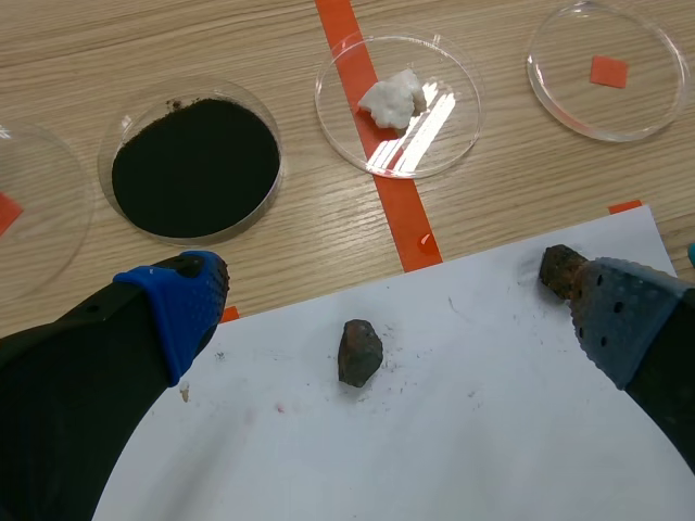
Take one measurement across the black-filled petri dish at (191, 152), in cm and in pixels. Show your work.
Actual span ≈ 9.3 cm
Edge pixels: (99, 161), (281, 161)
Span in the image = 281 - 99 = 182 px
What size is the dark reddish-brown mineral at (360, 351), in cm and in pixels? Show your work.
Actual span ≈ 2.9 cm
Edge pixels: (360, 320), (360, 386)
Span in the image = 386 - 320 = 66 px
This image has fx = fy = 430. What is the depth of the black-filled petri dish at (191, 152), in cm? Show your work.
Depth = focal length * actual span / span in the image = 430 * 9.3 / 182 = 22.0 cm
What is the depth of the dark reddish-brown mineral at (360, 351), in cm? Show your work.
Depth = focal length * actual span / span in the image = 430 * 2.9 / 66 = 18.9 cm
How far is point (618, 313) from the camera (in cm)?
9.6
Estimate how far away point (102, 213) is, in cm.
20.9
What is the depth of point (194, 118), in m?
0.224
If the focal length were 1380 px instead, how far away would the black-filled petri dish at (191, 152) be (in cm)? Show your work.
Depth = focal length * actual span / span in the image = 1380 * 9.3 / 182 = 70.5 cm
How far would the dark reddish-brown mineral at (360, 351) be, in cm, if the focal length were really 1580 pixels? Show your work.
Depth = focal length * actual span / span in the image = 1580 * 2.9 / 66 = 69.4 cm
